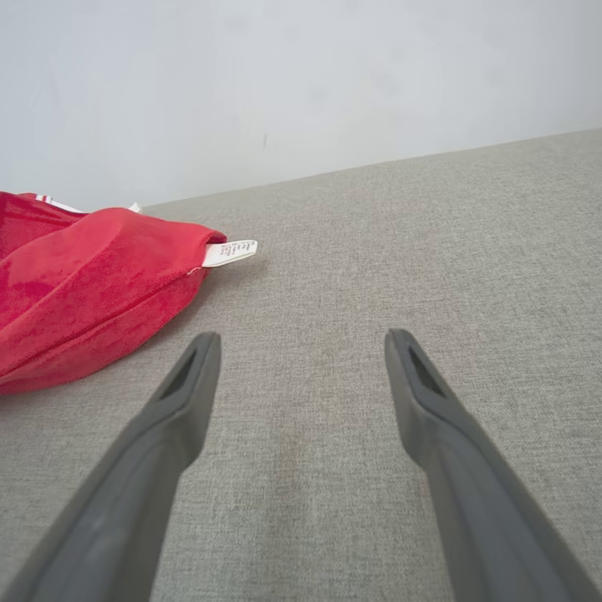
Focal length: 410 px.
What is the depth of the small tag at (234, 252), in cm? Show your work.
True size ≈ 3.2 cm
Endpoints: (204, 256), (255, 250)
Size in the image = √((255 − 204)² + (256 − 250)²) = 51 px
Distance from the camera = focal length × true size / size in the image = 410 × 3.2 / 51 = 25.7 cm
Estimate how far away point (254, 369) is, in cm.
19.9
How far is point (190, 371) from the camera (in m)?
0.097
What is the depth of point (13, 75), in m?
0.533
